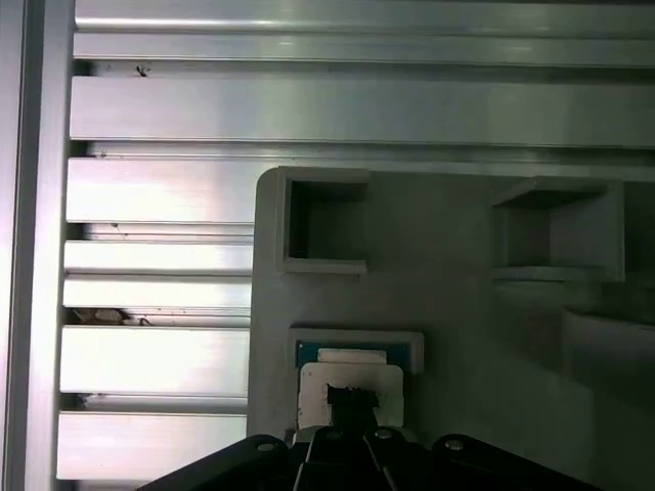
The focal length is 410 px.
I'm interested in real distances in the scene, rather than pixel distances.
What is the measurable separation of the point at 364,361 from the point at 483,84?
142 mm

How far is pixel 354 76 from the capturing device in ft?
0.641

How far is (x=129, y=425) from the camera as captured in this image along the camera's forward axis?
187 millimetres

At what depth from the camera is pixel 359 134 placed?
0.193m

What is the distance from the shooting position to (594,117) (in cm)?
19.3

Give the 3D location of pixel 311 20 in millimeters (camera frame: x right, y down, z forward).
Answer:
(-7, -112, 195)

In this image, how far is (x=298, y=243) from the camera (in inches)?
6.39

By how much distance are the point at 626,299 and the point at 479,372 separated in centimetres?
7.6

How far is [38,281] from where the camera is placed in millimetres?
190

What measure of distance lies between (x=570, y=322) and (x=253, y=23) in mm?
204

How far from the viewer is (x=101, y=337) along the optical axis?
18.9cm

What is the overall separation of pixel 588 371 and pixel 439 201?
95 millimetres

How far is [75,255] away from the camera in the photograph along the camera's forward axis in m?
0.191

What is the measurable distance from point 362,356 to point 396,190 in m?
0.075

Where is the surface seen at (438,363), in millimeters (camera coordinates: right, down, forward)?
(51, 51, 182)

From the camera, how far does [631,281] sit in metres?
0.184

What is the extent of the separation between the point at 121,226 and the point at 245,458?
136 millimetres

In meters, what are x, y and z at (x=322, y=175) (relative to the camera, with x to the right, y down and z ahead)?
(-0.001, -0.028, 0.148)
